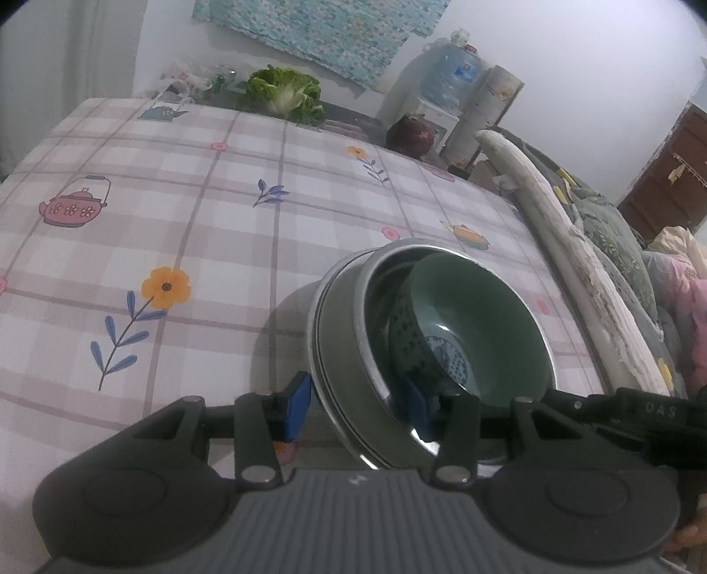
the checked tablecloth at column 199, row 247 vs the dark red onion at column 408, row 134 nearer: the checked tablecloth
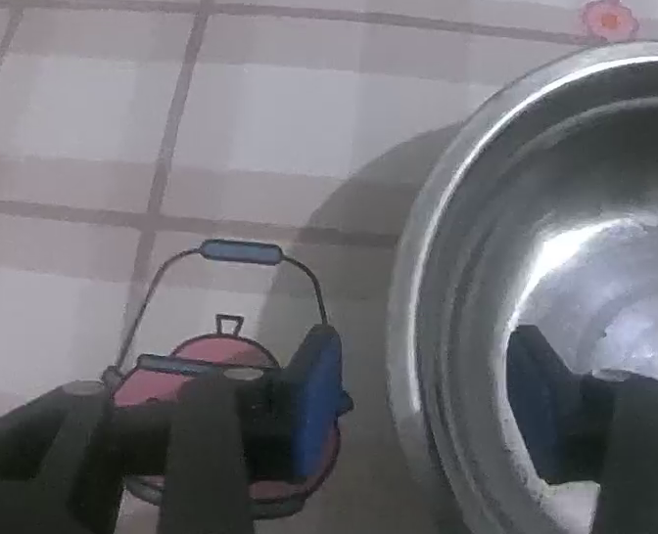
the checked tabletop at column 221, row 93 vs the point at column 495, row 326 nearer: the point at column 495, row 326
